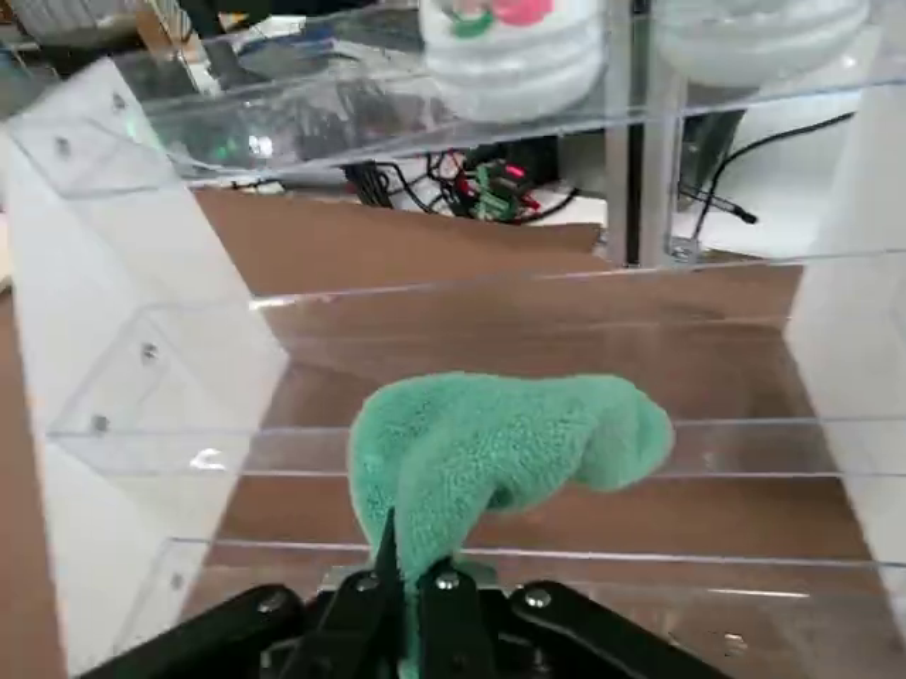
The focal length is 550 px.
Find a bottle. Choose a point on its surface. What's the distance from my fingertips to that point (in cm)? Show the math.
Where the fingertips would meet: at (424, 533), depth ≈ 15.6 cm
Bottle: at (504, 60), depth ≈ 17.8 cm
Ahead = object depth - fingertip depth = 17.8 - 15.6 = 2.2 cm
Right of the fingertips ≈ 2.5 cm
Down from the fingertips ≈ -14.7 cm
Total distance = √(ahead² + right² + down²) = √(2.2² + 2.5² + (-14.7)²) = 15.1 cm
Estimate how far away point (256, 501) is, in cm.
32.9
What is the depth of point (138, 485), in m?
0.267
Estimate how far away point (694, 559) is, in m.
0.258
